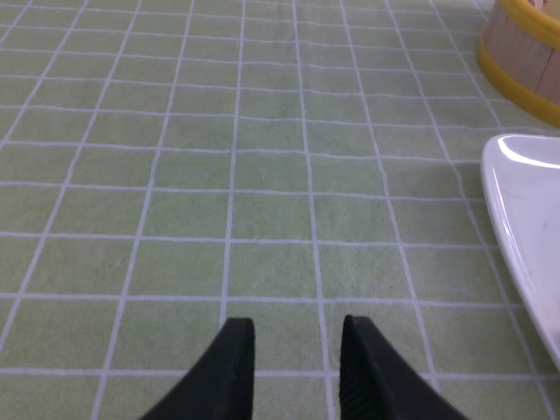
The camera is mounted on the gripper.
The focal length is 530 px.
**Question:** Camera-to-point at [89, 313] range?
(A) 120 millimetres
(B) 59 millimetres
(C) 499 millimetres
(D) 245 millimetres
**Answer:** (D) 245 millimetres

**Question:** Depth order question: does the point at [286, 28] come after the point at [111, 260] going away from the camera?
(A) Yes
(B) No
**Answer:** (A) Yes

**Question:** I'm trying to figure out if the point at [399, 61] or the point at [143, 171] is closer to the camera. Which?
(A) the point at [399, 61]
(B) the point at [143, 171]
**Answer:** (B) the point at [143, 171]

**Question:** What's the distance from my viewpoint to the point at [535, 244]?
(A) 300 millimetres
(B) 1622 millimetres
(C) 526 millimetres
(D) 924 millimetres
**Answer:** (A) 300 millimetres

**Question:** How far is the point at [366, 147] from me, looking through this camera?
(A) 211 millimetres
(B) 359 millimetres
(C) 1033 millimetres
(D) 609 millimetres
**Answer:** (B) 359 millimetres

